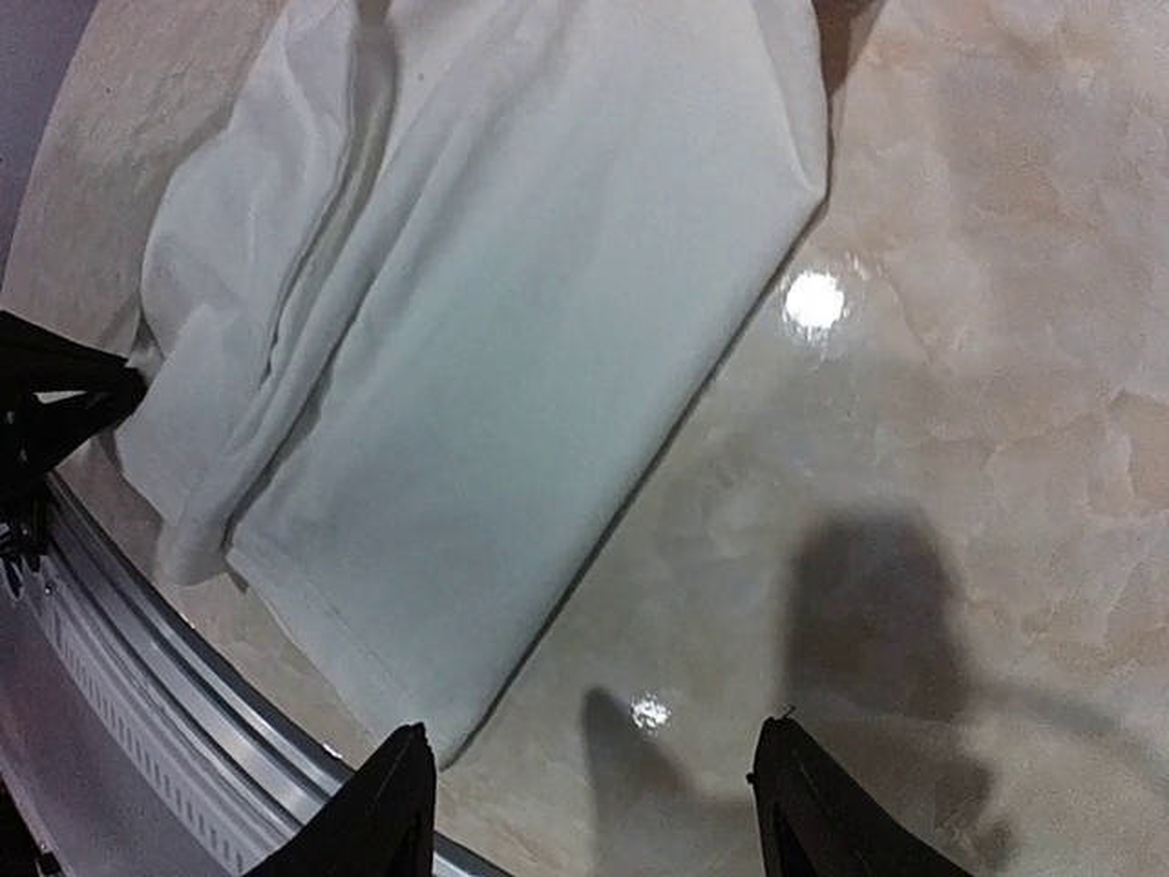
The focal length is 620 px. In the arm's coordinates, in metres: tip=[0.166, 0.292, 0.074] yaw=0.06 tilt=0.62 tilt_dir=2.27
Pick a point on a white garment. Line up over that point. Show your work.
White garment: at (441, 311)
Spot straight below the gripper: (689, 655)
Error right in the picture ≈ -0.072 m
Error up in the picture ≈ 0.096 m
Picture right, in the arm's axes = (cos(yaw), sin(yaw)) = (cos(0.06), sin(0.06)) = (0.998, 0.060)
Picture up, in the arm's axes = (-sin(yaw), cos(yaw)) = (-0.060, 0.998)
Move = error right * picture right + error up * picture up = -0.072 * (0.998, 0.060) + 0.096 * (-0.060, 0.998) = (-0.078, 0.091) m
Target = tip + move = (0.166, 0.292) + (-0.078, 0.091) = (0.088, 0.383) m
Distance to move = sqrt((-0.078)^2 + 0.091^2) = 0.120 m
Lined up before the move (within 0.02 m)? 0.120 >= 0.02, so no
